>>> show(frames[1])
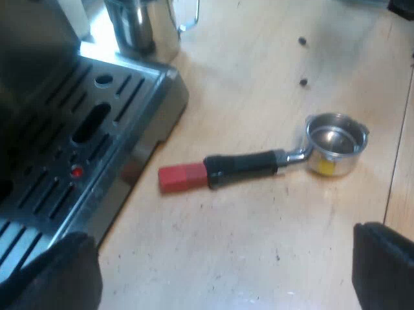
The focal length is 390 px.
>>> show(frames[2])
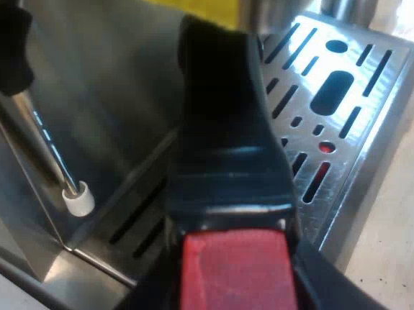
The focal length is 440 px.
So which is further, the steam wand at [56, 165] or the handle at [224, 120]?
steam wand
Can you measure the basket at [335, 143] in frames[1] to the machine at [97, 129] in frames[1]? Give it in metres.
0.240
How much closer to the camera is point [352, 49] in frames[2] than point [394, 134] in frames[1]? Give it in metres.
0.069
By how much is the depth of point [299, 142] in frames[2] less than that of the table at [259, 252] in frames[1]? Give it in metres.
0.071
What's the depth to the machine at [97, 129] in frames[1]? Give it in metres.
0.380
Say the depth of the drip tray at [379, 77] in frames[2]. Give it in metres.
0.339
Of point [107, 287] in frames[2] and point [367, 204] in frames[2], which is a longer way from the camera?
point [367, 204] in frames[2]
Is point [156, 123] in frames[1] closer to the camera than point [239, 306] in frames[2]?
No
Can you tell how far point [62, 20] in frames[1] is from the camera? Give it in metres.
0.422
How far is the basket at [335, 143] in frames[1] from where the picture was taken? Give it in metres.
0.408
